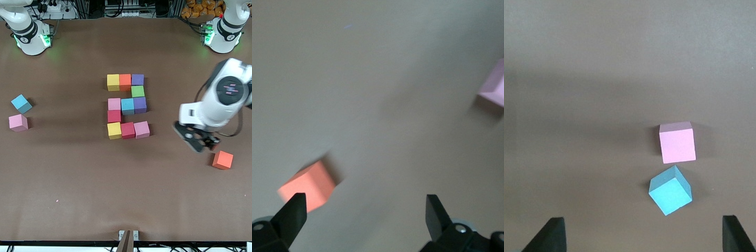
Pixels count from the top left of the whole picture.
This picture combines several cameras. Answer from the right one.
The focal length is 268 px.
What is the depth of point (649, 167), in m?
0.56
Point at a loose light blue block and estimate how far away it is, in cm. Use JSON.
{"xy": [671, 191], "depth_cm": 50.3}
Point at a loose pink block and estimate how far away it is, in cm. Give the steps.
Location: (678, 143)
Edge pixels: (675, 123), (679, 161)
Size in the image = sqrt((679 - 675)^2 + (161 - 123)^2) = 38 px
True size: about 7.2 cm
Distance = focal length * true size / size in the image = 268 * 7.2 / 38 = 50.8 cm
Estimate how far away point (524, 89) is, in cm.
52.4
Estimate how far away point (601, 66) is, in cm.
50.9
